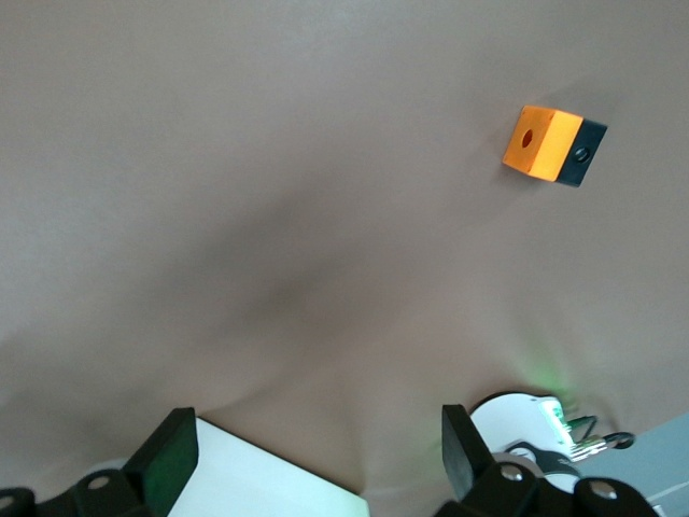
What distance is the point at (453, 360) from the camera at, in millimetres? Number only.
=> 655
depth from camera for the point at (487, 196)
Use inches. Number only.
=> 21.5
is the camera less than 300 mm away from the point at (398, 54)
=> Nope
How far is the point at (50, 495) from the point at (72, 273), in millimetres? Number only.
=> 443
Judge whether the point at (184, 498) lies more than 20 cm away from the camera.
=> Yep
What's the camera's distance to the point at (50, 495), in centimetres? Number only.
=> 70.8
